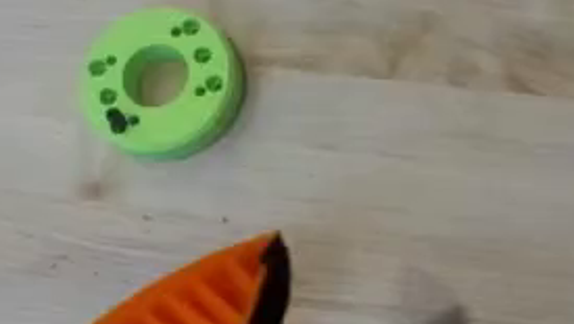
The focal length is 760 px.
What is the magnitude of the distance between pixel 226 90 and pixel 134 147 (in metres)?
0.06

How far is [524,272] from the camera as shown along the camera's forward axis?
39.3cm

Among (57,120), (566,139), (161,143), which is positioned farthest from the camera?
(57,120)

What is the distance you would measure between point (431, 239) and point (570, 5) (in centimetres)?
16.1

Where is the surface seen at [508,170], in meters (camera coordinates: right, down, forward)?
(0.122, 0.004, 0.413)

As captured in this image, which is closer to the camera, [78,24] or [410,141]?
[410,141]

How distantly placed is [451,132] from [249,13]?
0.470 ft

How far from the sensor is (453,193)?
416mm

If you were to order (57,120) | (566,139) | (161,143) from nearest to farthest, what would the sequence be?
(566,139) < (161,143) < (57,120)

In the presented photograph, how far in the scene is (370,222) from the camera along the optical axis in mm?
423

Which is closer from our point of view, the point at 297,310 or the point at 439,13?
the point at 297,310

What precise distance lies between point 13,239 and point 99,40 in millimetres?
123

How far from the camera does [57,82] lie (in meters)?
0.49

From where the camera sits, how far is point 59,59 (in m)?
0.50

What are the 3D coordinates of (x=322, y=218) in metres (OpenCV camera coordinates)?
(0.020, 0.031, 0.430)

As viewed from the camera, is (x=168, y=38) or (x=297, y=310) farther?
(x=168, y=38)

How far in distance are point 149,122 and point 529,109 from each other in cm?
21.2

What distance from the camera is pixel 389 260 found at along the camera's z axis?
41.4cm

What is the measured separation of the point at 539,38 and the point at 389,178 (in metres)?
0.12

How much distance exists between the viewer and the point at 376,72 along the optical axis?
17.67 inches

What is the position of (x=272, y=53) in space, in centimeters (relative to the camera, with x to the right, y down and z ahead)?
(-0.7, -6.4, 46.8)

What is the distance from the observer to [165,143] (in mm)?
445

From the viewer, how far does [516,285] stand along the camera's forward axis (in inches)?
15.45
